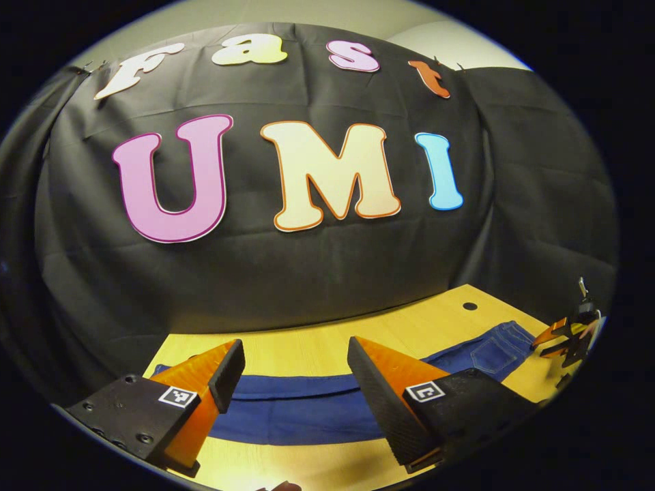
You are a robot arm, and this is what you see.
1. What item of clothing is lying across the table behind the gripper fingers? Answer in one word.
Jeans
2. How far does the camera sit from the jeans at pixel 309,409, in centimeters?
27.7 cm
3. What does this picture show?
It shows a fisheye view of a gripper above a wooden table with blue denim pants on it, in front of a black curtain decorated with colorful letters.
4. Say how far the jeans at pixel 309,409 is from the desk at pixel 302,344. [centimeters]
22.9 cm
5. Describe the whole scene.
A pair of blue jeans lies across a light wooden table, with black and orange gripper fingers reaching in from the bottom of the view. Behind the table hangs a black cloth with large colorful letters spelling "Fast UMI". Another black and orange device is at the right edge of the table.
